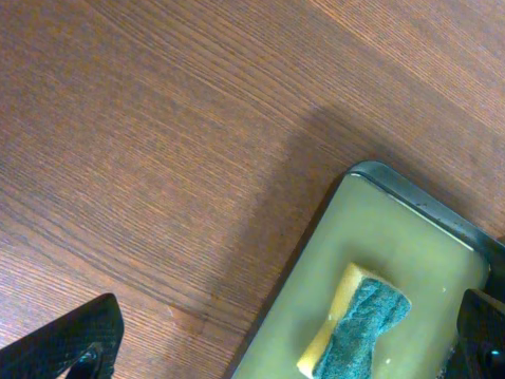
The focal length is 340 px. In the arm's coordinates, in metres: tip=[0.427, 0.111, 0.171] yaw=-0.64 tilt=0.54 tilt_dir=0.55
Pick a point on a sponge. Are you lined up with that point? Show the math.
Sponge: pixel (360, 326)
Going straight down, the gripper lands at: (239, 241)
Gap right in the image ≈ 0.092 m
Gap up in the image ≈ -0.064 m
Image right, in the arm's axes = (cos(yaw), sin(yaw)) = (cos(-0.64), sin(-0.64)) = (0.802, -0.597)
Image up, in the arm's axes = (-sin(yaw), cos(yaw)) = (0.597, 0.802)
Move = gap right × image right + gap up × image up = 0.092 × (0.802, -0.597) + (-0.064) × (0.597, 0.802) = (0.036, -0.106) m
New position = tip + move = (0.427, 0.111) + (0.036, -0.106) = (0.463, 0.005) m
Distance to move = √(0.036² + (-0.106)²) = 0.112 m
Lined up (within 0.02 m)? 0.112 ≥ 0.02, so no
